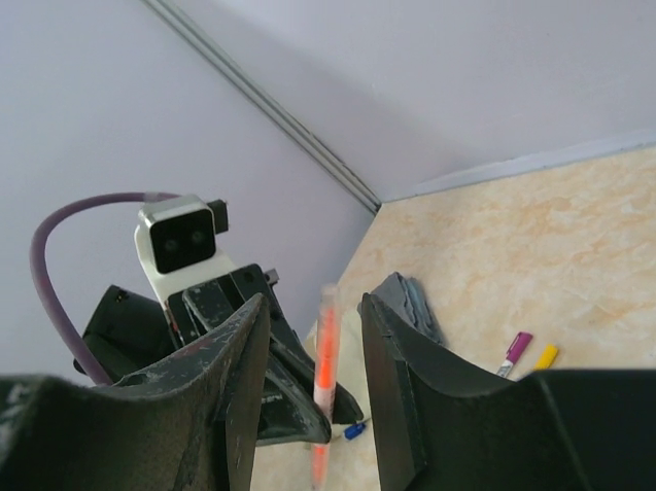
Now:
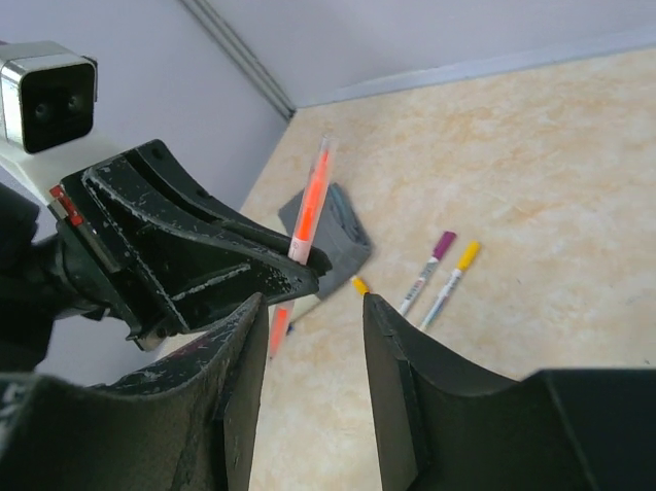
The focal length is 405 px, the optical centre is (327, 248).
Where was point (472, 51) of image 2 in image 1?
[546, 142]
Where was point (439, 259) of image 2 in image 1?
[513, 363]
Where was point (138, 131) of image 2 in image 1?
[240, 234]
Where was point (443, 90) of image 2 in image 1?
[519, 181]
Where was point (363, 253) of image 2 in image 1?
hidden
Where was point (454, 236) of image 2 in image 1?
[530, 337]
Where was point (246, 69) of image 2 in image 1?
[334, 173]
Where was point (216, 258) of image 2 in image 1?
hidden
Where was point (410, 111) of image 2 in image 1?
[486, 204]
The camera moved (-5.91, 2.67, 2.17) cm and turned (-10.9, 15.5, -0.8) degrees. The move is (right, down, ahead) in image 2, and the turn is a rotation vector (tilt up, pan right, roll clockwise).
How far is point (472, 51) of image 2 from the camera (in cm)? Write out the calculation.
In image 1: (546, 142)
Lens distortion: small
Corrected for the turn = (546, 142) rotated by (10.9, -15.5, 0.8) degrees = (431, 72)
Disparity in x = 431 - 472 = -41 px
Pixels from centre = 431 - 327 = 104 px
Depth = (focal length * move right - pixels from centre * move ahead) / disparity = (405 * (-5.91) - 104 * 2.17) / (-41) = (-2393.55 - 225.68) / (-41) = -2619.23 / (-41) = 63.9 cm
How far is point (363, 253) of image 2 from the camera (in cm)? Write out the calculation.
In image 1: hidden, so can't triangulate
Estimated depth ≈ 56.2 cm
